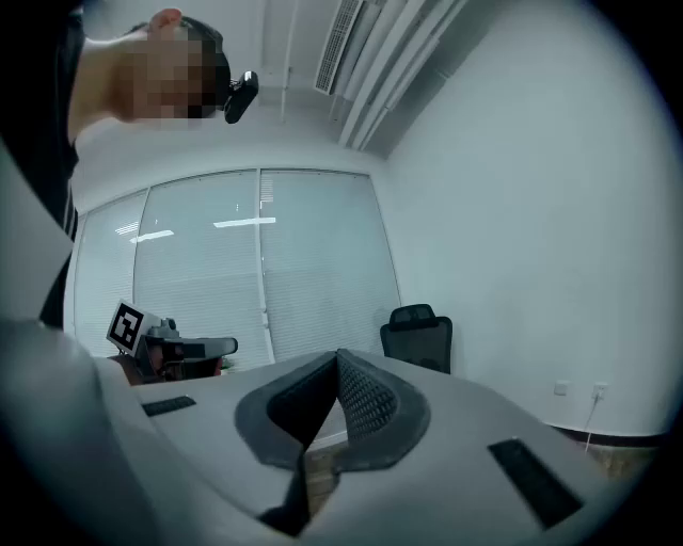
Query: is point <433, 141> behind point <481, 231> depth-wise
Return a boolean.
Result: true
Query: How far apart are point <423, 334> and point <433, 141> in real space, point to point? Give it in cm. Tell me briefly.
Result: The 3D distance between point <423, 334> and point <433, 141> comes to 161.7 cm.
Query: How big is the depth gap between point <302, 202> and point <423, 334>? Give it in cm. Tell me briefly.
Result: Compared with point <423, 334>, point <302, 202> is farther from the lens by 28.3 cm.
